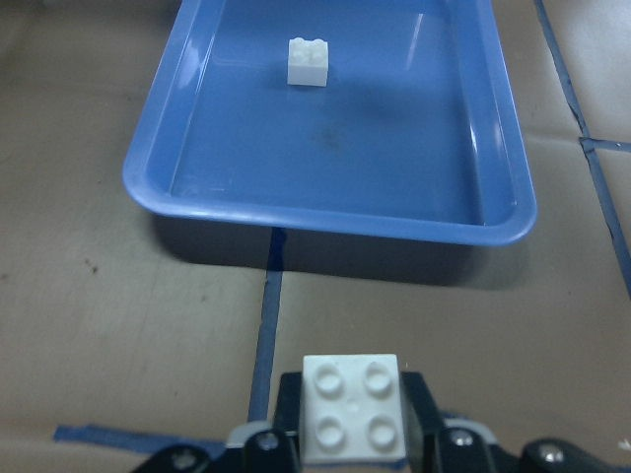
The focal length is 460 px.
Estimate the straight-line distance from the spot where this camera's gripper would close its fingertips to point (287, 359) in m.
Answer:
0.108

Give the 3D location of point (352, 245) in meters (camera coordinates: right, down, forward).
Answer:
(0.021, 0.008, 0.305)

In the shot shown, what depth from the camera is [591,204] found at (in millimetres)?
340

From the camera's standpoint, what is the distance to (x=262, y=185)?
32.5 centimetres

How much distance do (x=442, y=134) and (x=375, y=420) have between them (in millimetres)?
276

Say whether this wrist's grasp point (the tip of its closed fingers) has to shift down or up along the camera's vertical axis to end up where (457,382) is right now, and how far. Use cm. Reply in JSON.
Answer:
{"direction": "down", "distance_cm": 2.6}

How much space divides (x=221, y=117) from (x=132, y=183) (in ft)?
0.346

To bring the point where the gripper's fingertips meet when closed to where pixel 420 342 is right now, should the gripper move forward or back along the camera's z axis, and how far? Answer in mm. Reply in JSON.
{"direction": "forward", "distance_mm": 114}

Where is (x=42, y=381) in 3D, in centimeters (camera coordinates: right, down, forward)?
(-15.1, 8.1, 24.6)

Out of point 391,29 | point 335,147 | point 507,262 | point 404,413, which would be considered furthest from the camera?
point 391,29

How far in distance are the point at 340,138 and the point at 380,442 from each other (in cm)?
25.9

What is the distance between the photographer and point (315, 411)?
13.6 cm

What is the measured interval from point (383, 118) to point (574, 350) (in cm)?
21.5

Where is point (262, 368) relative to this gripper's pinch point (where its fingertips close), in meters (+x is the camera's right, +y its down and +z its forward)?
(-0.044, 0.017, 0.099)

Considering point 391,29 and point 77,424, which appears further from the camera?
point 391,29

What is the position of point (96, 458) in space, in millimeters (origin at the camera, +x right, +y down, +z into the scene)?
(-114, 114, 229)

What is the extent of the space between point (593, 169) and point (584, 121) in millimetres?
53

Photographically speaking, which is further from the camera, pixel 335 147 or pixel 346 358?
pixel 335 147

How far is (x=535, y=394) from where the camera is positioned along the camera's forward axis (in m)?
0.263

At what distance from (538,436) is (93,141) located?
0.351 metres

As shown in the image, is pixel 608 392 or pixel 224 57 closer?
pixel 608 392

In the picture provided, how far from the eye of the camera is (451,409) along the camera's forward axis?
255 mm

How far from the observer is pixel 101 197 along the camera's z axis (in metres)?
0.310

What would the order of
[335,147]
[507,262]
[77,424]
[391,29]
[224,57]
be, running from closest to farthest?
[77,424] → [507,262] → [335,147] → [224,57] → [391,29]

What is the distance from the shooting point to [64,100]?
1.165 ft

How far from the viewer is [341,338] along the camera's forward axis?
10.67 inches

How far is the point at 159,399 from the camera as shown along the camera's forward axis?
24.6 cm
